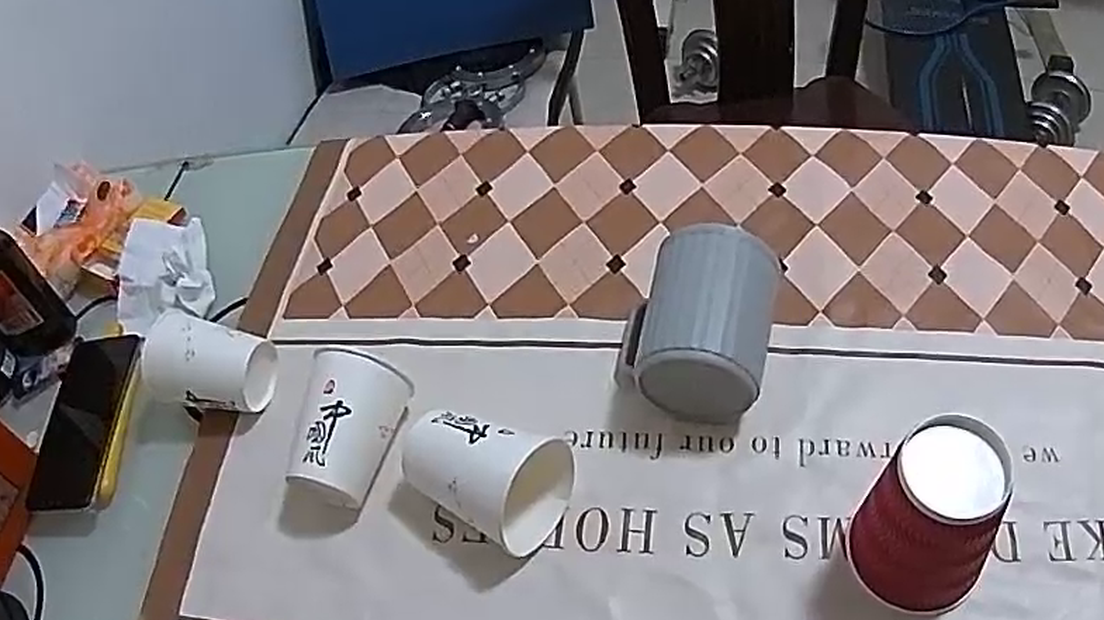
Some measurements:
> Which horizontal direction in the frame leads the red paper cup at (928, 518) to the white paper cup at (346, 446)?
left
> Please state how far the white paper cup at (346, 446) has to travel left/right, up/down and forward/back, in directions relative to the camera, to get to the grey mug at (708, 339). (in inches) Use signs: + is right and up and forward.
[8.5, 2.4, -0.2]
> Is the grey mug narrow enough for gripper fingers that max out at 2 inches?
No.
